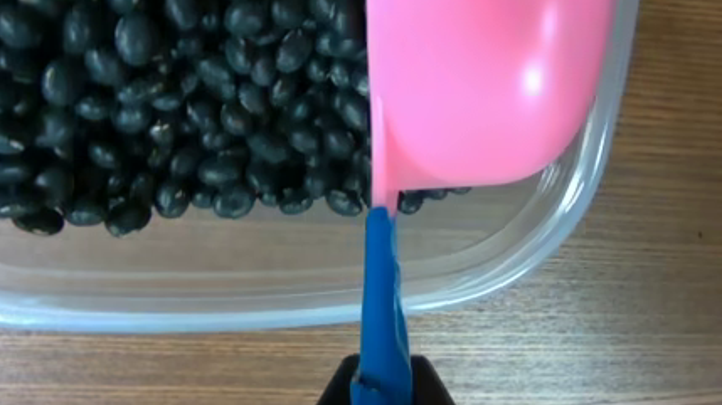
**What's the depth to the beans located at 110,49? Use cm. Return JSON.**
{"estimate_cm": 12.0}

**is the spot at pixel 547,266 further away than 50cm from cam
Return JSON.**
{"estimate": false}

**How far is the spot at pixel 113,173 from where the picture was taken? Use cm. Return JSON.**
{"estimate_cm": 13.5}

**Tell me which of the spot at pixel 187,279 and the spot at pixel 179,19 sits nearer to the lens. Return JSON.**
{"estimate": "spot at pixel 179,19"}

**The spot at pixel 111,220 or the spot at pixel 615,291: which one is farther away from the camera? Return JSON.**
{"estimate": "spot at pixel 615,291"}

